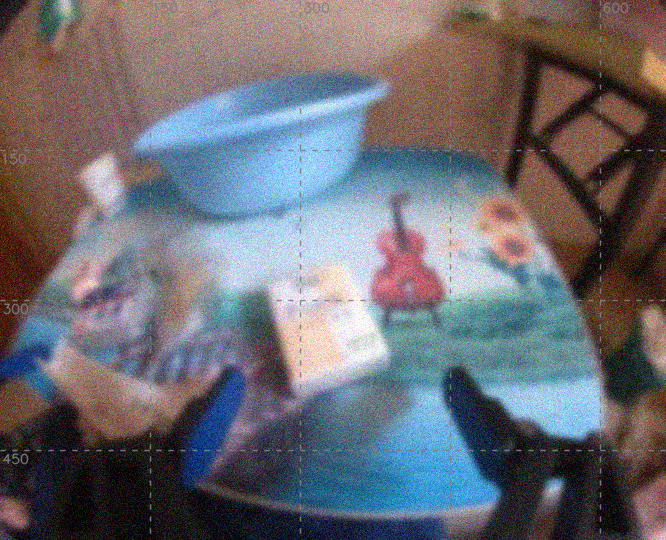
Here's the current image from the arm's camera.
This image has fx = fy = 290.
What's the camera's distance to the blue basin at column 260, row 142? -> It's about 17.2 cm away.
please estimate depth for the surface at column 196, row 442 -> Maybe 6.5 cm.
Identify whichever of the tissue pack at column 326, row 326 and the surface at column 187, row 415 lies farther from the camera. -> Probably the tissue pack at column 326, row 326.
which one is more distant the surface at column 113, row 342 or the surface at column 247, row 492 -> The surface at column 113, row 342 sits farther back.
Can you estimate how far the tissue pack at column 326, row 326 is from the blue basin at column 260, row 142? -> It comes to 12.8 cm.
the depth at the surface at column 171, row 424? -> Approximately 6.7 cm.
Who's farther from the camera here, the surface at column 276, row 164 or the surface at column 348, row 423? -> The surface at column 276, row 164 is more distant.
